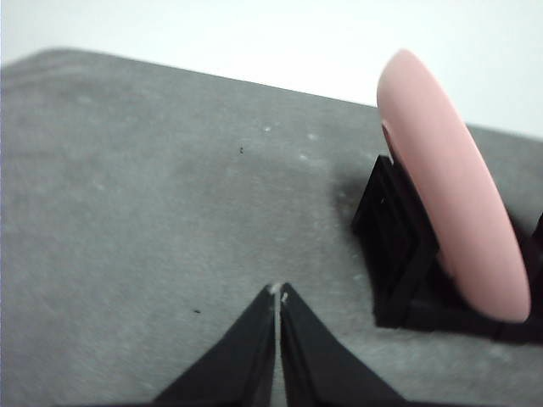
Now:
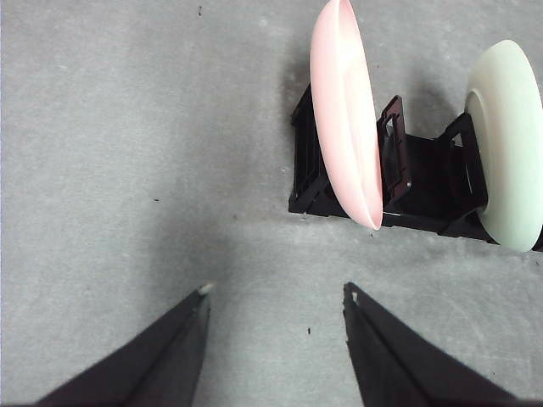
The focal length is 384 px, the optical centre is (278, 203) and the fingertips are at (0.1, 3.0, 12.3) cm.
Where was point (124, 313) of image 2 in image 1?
out of view
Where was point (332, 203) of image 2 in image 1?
[436, 305]
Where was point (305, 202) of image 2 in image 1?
[400, 304]
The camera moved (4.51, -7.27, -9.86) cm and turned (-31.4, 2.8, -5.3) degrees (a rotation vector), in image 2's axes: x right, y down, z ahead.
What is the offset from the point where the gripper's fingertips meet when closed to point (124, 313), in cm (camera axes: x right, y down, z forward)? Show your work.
Same point in image 1: out of view, so can't triangulate
Depth ≈ 30.5 cm
Right of the camera ≈ -12.1 cm
Down from the camera ≈ 8.6 cm
From the fingertips = (right, down, depth) - fingertips = (-12.1, 8.6, 30.5) - (0.1, 3.0, 12.3) = (-12.2, 5.6, 18.2) cm
Would closing now pinch that exact spot? no
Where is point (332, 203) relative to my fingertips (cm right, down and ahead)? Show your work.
Same point in image 1: (436, 305)
Lens distortion: small
Without the rotation = (436, 305) rotated by (31.4, -2.8, 5.3) degrees = (414, 103)
Shift in y = 103 - 203 = -100 px
Pixels from centre = 103 - 203 = -100 px
Depth = (focal length · move down - pixels from centre · move ahead) / shift = (384 · (-7.27) - (-100) · (-9.86)) / (-100) = (-2791.68 - 986) / (-100) = -3777.68 / (-100) = 37.8 cm
Right of the camera = (x - centre x) · depth / focal length = (332 - 278) · 37.8 / 384 = 5.3 cm
Down from the camera = (y - centre y) · depth / focal length = (203 - 203) · 37.8 / 384 = 0.0 cm
From the fingertips = (right, down, depth) - fingertips = (5.3, 0.0, 37.8) - (0.1, 3.0, 12.3) = (5.2, -3.0, 25.5) cm
Would closing now pinch that exact spot? no
